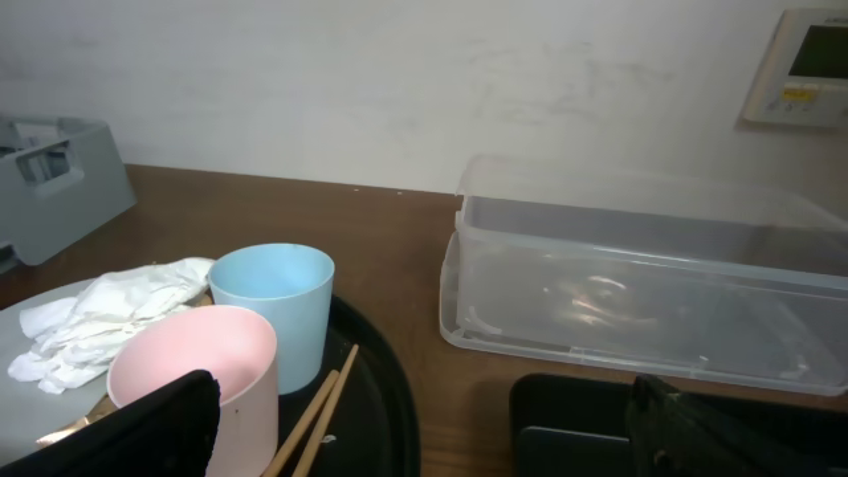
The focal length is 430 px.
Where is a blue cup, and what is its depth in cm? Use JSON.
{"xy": [272, 312], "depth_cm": 25.3}
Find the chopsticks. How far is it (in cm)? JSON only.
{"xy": [327, 412], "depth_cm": 28.6}
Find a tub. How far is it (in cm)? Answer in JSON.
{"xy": [636, 277], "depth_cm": 29.9}
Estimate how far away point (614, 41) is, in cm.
52.4
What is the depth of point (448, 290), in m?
0.405
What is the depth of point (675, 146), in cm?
57.4
